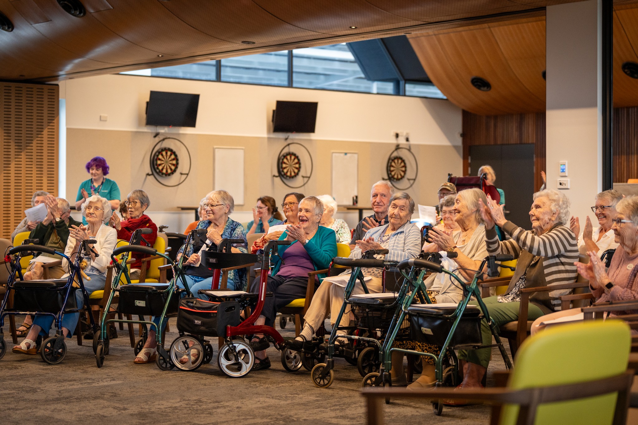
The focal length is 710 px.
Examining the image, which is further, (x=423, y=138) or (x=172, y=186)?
(x=423, y=138)

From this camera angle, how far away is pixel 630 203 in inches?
137

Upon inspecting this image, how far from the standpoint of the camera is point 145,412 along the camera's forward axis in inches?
141

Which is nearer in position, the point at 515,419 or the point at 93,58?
the point at 515,419

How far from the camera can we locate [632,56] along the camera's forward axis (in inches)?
406

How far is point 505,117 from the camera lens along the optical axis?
13.7 metres

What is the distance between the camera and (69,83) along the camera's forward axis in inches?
421

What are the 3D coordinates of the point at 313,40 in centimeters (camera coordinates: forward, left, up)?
(730, 6, 178)

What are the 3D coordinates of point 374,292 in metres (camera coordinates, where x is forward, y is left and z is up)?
(4.61, -0.36, -0.52)

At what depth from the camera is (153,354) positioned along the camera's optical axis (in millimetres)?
4988

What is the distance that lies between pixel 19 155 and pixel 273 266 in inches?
233

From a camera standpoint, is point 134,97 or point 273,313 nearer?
point 273,313

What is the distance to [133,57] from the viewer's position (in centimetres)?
823

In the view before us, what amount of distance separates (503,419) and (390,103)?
39.6 ft

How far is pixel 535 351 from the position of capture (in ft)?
5.39

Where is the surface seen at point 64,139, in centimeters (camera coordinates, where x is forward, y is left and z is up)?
(1070, 386, 110)

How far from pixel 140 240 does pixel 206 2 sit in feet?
7.81

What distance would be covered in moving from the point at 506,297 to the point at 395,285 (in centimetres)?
68

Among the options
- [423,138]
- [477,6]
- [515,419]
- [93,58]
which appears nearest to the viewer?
[515,419]

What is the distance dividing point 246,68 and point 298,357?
840 cm

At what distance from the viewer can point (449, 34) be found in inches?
451

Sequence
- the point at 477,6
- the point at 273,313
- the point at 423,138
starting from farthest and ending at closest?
1. the point at 423,138
2. the point at 477,6
3. the point at 273,313

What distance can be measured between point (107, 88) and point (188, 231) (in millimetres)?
4631
